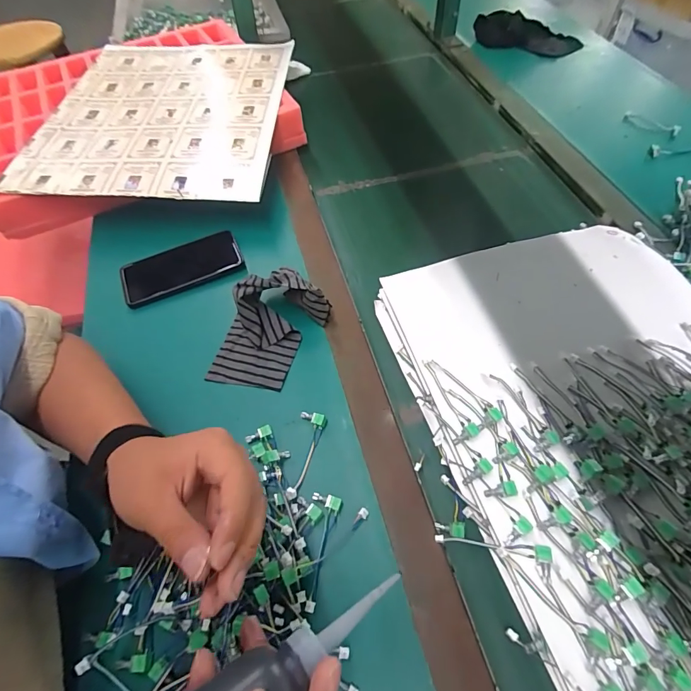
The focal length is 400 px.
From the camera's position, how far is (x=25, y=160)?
627mm

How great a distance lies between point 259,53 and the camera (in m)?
0.806

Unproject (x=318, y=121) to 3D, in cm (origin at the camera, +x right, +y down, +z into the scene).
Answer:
(-5.8, -47.1, 84.9)

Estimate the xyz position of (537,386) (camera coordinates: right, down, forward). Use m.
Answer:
(0.196, 0.042, 0.414)

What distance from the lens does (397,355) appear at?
0.499 metres

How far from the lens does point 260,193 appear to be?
1.933ft

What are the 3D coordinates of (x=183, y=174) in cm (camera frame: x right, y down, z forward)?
(-24.0, -25.2, 59.9)

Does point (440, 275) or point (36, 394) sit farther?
point (440, 275)

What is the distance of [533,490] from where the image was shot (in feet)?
1.193

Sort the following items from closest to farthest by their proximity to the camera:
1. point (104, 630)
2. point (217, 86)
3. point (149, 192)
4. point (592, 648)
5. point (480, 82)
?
point (592, 648) < point (104, 630) < point (149, 192) < point (217, 86) < point (480, 82)

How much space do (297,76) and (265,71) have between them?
0.187 m

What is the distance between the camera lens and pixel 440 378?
42.3cm

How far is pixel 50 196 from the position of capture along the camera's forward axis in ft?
1.930

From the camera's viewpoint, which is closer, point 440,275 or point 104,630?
point 104,630

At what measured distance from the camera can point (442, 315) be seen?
46.8cm

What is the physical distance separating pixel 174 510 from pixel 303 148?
0.683 metres

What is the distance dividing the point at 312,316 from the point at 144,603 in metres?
0.329

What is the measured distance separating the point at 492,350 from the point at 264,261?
35.3 cm

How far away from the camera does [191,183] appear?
59.2 cm

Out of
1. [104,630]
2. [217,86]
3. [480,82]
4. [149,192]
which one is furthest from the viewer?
[480,82]

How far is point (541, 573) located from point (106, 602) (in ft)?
1.237

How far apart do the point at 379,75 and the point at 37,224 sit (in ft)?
2.457

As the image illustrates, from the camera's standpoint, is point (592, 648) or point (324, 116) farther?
point (324, 116)
